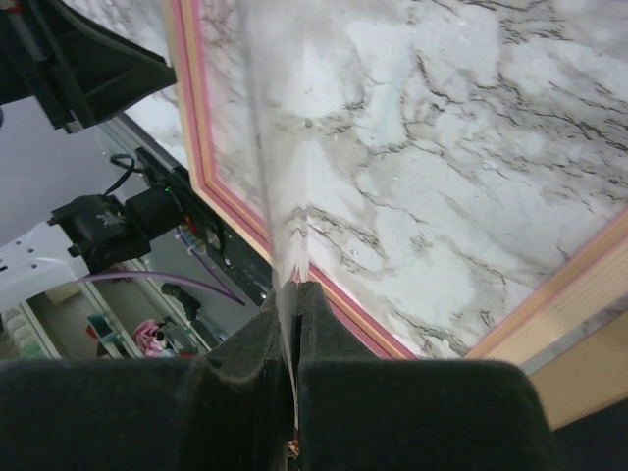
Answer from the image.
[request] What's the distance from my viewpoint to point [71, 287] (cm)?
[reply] It's about 247.6 centimeters away.
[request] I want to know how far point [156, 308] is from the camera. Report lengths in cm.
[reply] I'd estimate 253.0 centimeters.
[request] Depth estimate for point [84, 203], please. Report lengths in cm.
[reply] Close to 45.7 centimeters.
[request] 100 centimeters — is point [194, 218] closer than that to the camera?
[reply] yes
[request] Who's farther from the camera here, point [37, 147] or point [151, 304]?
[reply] Point [151, 304], it's more distant.
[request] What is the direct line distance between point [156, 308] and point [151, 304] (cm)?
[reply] That's roughly 5.9 centimeters.
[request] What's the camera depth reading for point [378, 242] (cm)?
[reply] Roughly 27.7 centimeters.
